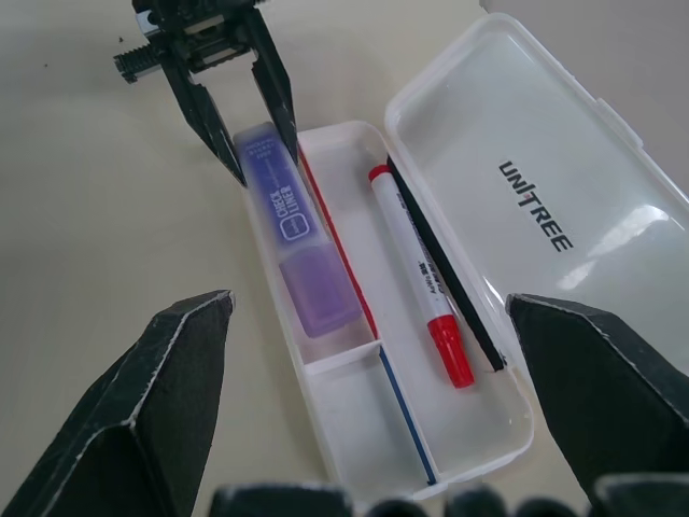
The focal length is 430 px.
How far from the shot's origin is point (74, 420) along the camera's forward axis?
0.188 feet

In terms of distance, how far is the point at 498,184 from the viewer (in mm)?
208

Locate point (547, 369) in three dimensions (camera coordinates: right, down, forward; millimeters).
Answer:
(42, 23, 87)

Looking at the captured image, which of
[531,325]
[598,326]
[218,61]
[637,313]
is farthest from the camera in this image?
[218,61]

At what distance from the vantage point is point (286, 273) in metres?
0.190

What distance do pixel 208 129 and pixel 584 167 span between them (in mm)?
171

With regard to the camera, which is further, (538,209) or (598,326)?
(538,209)

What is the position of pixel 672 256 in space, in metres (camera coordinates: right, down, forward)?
(0.125, -0.001, 0.160)

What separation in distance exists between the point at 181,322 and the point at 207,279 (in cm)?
14.7

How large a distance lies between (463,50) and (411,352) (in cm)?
16.4

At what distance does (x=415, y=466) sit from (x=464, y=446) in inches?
0.89

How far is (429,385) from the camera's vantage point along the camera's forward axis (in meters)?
0.190

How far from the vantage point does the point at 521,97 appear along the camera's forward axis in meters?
0.208

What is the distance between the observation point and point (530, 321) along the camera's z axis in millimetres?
93

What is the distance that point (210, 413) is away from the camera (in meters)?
0.084

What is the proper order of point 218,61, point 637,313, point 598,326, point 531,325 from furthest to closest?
point 218,61
point 637,313
point 531,325
point 598,326

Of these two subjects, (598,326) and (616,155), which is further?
(616,155)

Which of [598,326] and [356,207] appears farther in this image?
[356,207]

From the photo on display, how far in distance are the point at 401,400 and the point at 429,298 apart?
0.048 meters

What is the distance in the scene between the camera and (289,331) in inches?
7.73

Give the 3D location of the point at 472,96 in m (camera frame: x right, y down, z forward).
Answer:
(0.069, -0.086, 0.226)

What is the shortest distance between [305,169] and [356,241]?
0.054m

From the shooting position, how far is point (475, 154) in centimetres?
21.9
